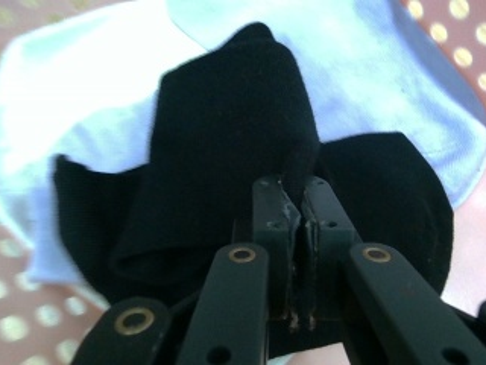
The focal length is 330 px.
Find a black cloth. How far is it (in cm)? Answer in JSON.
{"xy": [146, 218], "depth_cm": 10.0}
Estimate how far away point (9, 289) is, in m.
0.113
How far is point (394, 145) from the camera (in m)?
0.139
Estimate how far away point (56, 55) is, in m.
0.165
